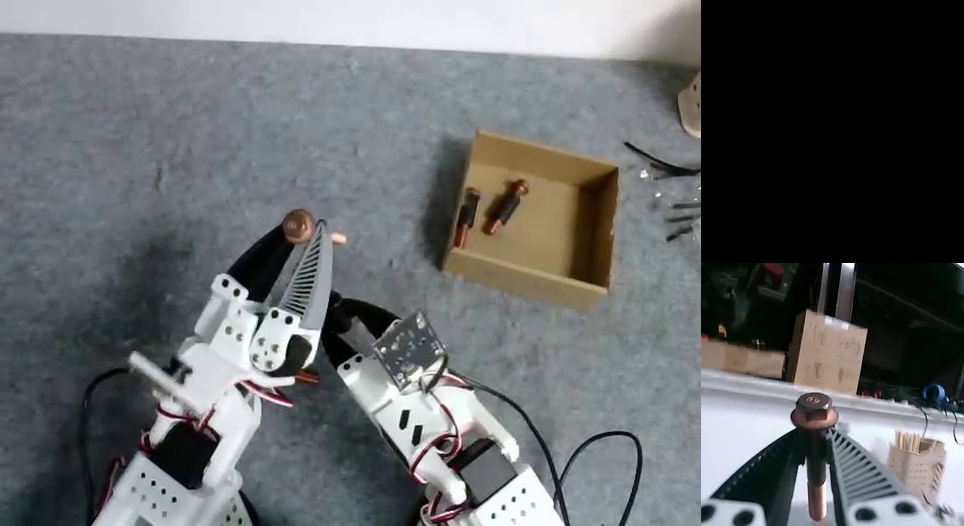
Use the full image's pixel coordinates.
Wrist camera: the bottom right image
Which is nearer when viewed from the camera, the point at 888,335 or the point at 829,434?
the point at 829,434

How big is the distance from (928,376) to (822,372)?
0.838 metres

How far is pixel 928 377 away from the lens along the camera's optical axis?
1.405m

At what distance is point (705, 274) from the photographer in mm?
809

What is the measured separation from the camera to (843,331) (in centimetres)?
81.2

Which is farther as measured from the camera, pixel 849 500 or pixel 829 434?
pixel 829 434

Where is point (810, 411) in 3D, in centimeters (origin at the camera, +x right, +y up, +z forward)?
(-1.0, -0.8, 11.6)

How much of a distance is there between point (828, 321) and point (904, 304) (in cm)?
69.4

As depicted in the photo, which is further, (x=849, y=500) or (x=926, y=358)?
(x=926, y=358)

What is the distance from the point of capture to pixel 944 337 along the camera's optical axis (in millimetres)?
1478

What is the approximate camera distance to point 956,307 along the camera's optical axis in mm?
1468

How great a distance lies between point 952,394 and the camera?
1.499 m

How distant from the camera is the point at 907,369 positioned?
1.327 metres

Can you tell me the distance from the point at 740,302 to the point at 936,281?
1.076m

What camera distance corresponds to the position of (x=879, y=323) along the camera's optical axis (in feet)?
4.077

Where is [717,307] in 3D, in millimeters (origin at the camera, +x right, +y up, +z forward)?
(-395, 301, 829)

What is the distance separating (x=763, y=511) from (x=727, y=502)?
12 millimetres
